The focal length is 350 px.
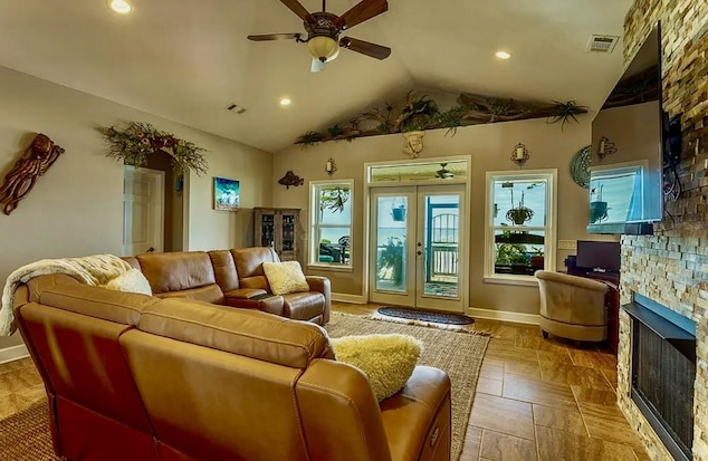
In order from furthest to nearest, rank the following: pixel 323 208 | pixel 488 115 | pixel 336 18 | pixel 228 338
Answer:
pixel 323 208
pixel 488 115
pixel 336 18
pixel 228 338

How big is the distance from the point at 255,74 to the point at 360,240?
2.91 meters

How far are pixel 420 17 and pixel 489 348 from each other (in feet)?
11.0

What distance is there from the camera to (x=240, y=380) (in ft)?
3.30

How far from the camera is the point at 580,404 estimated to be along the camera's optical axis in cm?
256

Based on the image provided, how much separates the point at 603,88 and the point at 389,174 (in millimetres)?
2906

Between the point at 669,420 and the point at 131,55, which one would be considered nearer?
the point at 669,420

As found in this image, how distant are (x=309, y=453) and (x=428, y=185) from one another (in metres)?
4.76

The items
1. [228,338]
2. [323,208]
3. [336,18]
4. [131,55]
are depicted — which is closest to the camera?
[228,338]

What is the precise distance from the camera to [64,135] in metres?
3.58

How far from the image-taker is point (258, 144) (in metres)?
6.03

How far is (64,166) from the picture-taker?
3.58 meters

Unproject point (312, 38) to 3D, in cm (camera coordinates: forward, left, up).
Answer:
(261, 31, 142)

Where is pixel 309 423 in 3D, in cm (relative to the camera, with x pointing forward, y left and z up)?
(92, 12, -50)

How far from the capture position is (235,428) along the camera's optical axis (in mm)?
1084

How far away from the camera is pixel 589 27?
277cm

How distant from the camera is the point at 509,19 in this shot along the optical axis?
2969 mm

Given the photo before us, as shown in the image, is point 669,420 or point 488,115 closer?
point 669,420

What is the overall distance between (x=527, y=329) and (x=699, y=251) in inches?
124

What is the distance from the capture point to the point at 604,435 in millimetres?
2192

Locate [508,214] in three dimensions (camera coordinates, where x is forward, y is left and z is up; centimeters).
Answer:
(491, -214, 22)

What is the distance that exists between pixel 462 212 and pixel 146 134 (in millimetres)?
4294

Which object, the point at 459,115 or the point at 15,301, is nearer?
the point at 15,301
